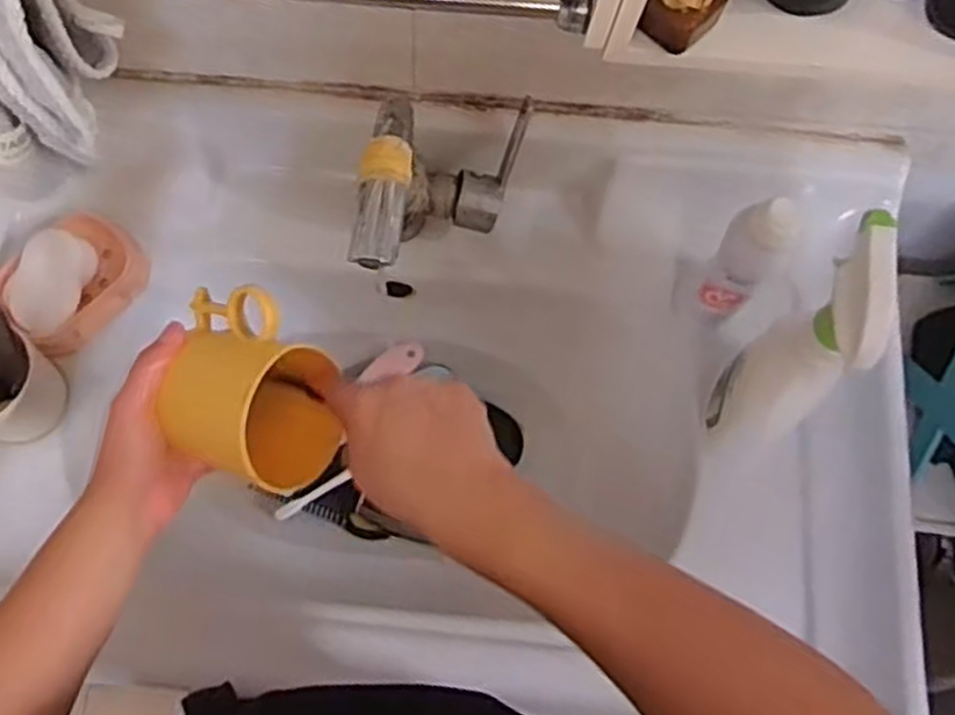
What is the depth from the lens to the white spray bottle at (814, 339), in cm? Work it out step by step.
Edge pixels: (897, 230), (707, 438)
Real size parallel to the image plane ≈ 19.1 cm
Size in pixels = √((897 − 707)² + (438 − 230)²) = 282 px
Focal length ≈ 820 px
Distance from the camera = focal length × real size / size in pixels = 820 × 19.1 / 282 = 55.5 cm
